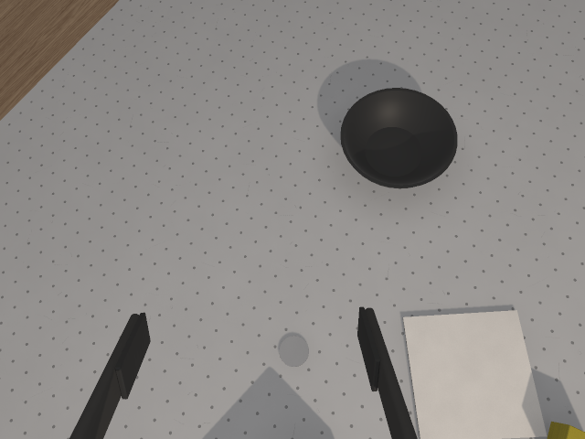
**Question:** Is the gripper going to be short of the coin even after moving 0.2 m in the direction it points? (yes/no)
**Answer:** No.

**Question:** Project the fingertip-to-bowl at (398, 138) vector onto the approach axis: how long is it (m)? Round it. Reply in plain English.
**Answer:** Roughly 0.29 m.

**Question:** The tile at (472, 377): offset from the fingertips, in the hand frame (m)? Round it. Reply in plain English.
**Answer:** Move 0.16 m to the right, 0.16 m down and 0.13 m forward.

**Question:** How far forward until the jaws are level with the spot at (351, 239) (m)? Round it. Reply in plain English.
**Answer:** 0.22 m ahead.

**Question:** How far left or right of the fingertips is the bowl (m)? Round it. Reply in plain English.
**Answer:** Best guess: 0.13 m to the right.

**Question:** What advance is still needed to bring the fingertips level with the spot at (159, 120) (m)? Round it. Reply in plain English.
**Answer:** That'd be 0.33 m.

